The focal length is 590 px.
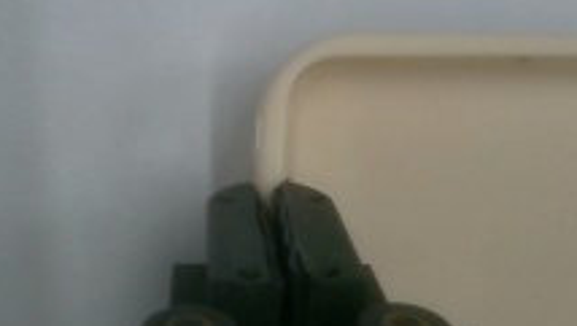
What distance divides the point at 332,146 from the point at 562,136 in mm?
43

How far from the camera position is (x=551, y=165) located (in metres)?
0.116

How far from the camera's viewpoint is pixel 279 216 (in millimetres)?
91

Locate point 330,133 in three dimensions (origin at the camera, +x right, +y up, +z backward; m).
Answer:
(0.007, 0.005, -0.107)

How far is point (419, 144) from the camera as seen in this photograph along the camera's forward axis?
0.110 m

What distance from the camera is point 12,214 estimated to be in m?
0.108

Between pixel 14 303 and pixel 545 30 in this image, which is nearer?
pixel 14 303

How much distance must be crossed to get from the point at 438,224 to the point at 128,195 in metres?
0.060

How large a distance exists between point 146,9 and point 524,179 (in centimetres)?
8.0

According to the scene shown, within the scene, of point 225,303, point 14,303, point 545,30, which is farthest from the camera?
point 545,30

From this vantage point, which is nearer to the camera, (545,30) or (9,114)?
(9,114)

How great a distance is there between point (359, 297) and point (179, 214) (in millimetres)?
55

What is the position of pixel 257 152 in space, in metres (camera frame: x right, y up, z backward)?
(-0.006, 0.002, -0.106)

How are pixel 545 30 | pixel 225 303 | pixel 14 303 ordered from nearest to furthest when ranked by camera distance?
pixel 225 303, pixel 14 303, pixel 545 30

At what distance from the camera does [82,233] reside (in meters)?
0.112

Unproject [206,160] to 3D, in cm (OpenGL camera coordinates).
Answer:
(-1.7, 0.1, -12.0)

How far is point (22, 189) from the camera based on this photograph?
108mm

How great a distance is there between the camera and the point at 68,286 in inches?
4.36

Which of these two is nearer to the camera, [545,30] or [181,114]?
[181,114]

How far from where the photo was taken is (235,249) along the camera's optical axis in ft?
0.262

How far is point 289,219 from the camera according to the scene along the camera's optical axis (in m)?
0.087

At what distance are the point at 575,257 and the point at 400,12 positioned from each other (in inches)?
2.43
